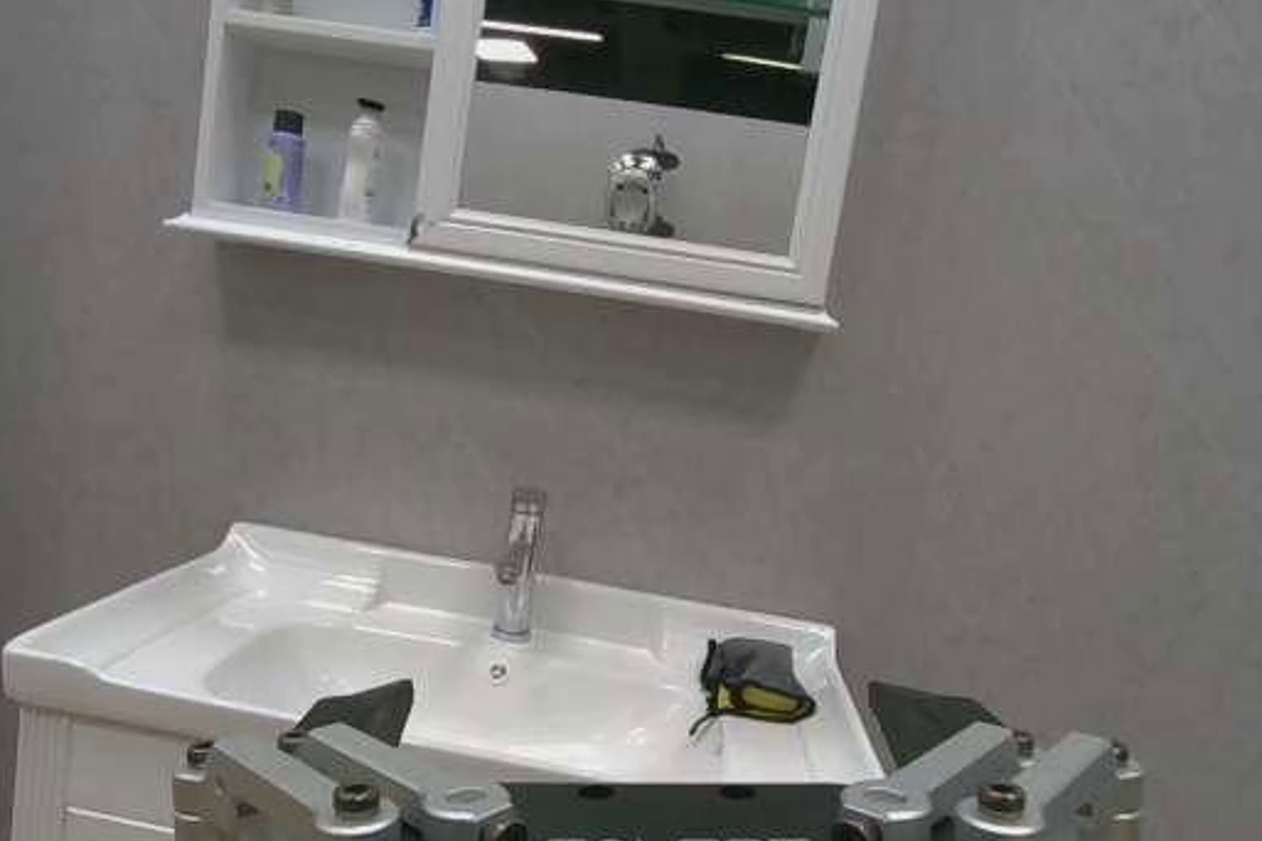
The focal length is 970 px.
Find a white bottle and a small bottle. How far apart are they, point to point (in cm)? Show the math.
White bottle: at (365, 146), depth ≈ 108.4 cm
Small bottle: at (289, 151), depth ≈ 108.8 cm
Gap in the image plane ≈ 8.8 cm
Depth gap = 108.8 − 108.4 = 0.4 cm
Total distance = √(gap in the image plane² + depth gap²) = √(8.8² + 0.4²) = 8.8 cm
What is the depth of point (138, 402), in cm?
121.6
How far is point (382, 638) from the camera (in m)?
1.101
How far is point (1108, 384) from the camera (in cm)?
107.9
